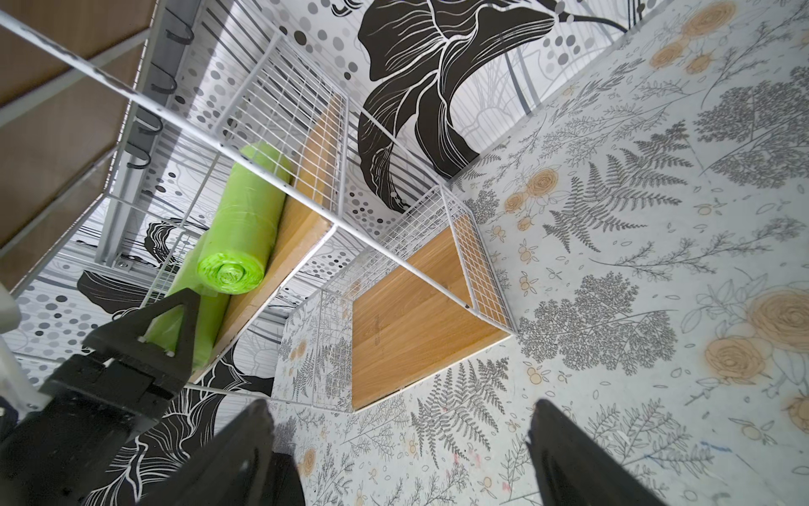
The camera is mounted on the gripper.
Is the green floor roll seen at (242, 232) rightward of where the gripper currently is?
No
How far in the gripper's pointing direction does the green floor roll seen at (242, 232) lie beyond the fingertips? Answer in centimeters. A rough figure will do. Write numbers in words.
Thirteen centimetres
